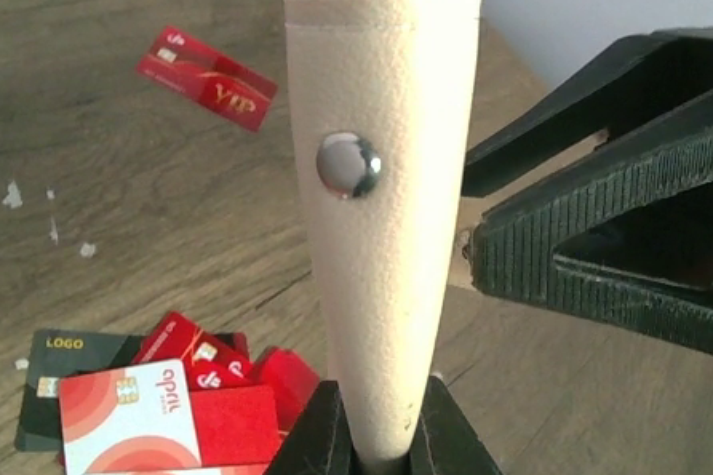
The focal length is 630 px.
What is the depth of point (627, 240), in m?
0.145
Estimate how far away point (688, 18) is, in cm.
59.1
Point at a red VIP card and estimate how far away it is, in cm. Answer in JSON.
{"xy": [176, 61], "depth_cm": 41.5}
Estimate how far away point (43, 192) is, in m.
0.321
